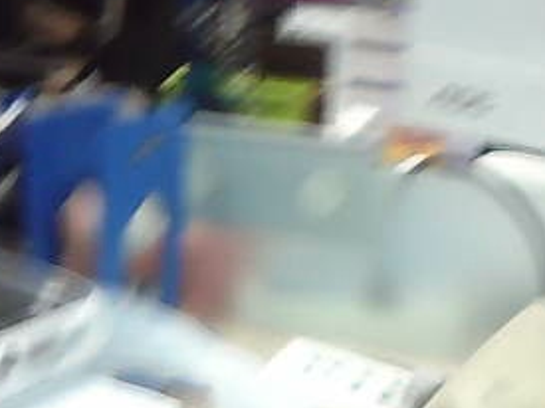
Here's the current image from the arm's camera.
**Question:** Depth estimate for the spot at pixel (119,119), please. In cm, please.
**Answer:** 63.6 centimetres

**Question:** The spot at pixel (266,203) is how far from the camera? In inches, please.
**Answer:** 29.9 inches

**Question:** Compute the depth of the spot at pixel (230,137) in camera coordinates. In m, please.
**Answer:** 0.752 metres

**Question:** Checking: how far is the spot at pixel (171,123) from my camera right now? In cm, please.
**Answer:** 69.8 centimetres

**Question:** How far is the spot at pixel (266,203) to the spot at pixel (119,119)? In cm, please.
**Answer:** 16.7 centimetres

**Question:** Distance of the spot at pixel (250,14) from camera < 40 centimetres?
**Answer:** no

